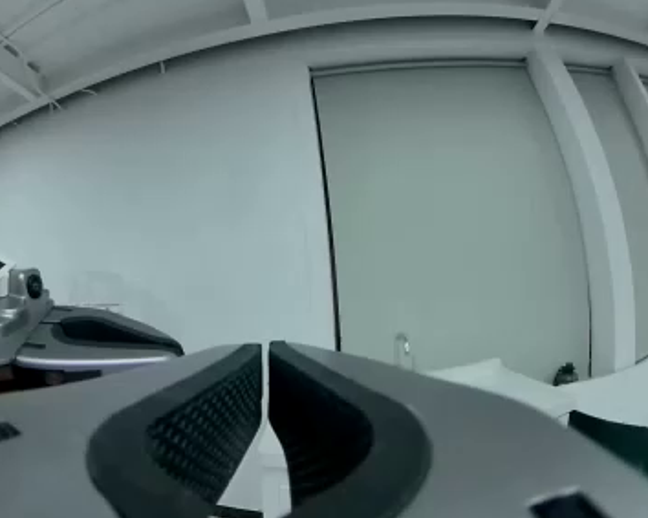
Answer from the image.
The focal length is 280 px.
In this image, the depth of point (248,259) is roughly 4.2 feet.
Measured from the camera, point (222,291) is 4.1 feet away.
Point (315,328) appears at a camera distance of 4.1 feet.
